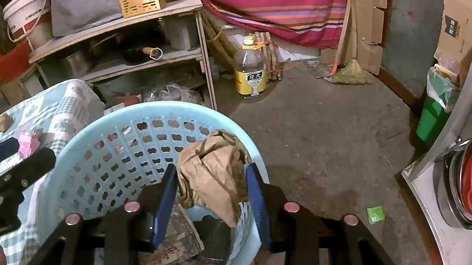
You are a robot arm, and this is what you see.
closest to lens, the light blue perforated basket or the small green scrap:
light blue perforated basket
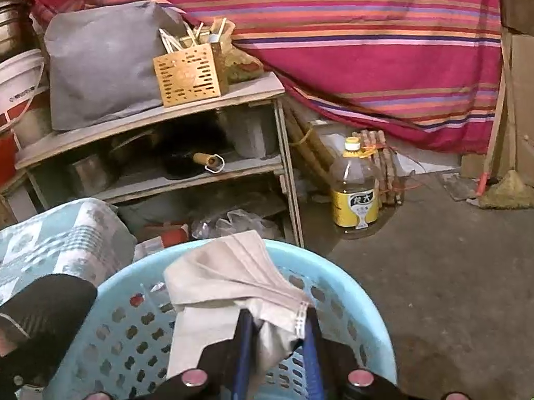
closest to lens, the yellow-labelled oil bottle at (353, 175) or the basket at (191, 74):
basket
